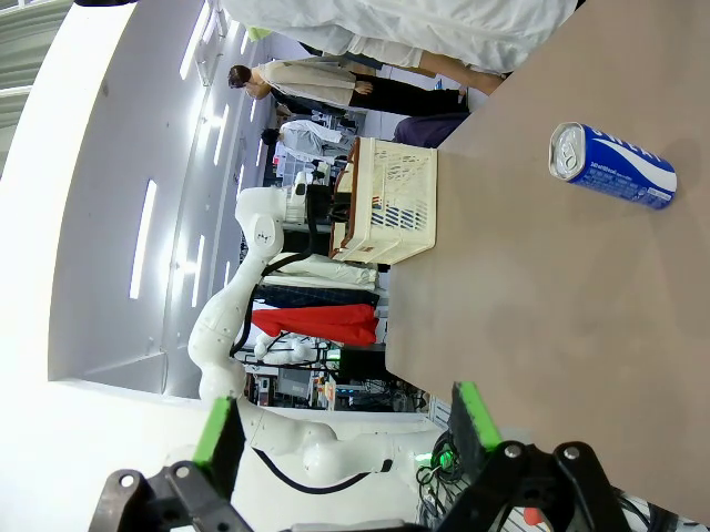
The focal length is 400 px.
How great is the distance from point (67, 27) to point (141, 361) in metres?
3.09

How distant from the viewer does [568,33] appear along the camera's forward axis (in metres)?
0.43

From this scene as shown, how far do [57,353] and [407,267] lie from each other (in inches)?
86.48

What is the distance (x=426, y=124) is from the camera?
1.64 metres

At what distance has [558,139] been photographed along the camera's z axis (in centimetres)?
29.9

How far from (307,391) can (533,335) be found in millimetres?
4018

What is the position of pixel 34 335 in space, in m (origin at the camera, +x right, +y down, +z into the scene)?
(-1.896, 0.362, 1.799)

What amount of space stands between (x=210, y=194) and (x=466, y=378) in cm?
564.2

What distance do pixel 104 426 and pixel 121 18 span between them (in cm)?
247.7

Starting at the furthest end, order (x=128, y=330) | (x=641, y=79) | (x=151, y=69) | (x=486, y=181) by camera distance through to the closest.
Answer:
1. (x=128, y=330)
2. (x=151, y=69)
3. (x=486, y=181)
4. (x=641, y=79)

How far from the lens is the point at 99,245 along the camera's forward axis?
8.075ft

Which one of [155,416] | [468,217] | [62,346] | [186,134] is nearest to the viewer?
[468,217]

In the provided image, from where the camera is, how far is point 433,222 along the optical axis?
92.9 centimetres

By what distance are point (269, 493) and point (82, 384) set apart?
4.298 feet

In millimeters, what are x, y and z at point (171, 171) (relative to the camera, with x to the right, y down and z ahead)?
(-1936, -1081, 3805)

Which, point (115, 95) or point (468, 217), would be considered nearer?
point (468, 217)

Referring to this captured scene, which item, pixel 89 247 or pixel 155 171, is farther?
pixel 155 171

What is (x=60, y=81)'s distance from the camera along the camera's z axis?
5.852ft

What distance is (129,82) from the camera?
2368mm

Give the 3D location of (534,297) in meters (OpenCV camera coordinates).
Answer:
(0.252, 0.033, 0.527)

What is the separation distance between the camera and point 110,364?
2794 mm

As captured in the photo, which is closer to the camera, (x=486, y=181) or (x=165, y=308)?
(x=486, y=181)

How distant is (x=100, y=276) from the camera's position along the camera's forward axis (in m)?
2.53
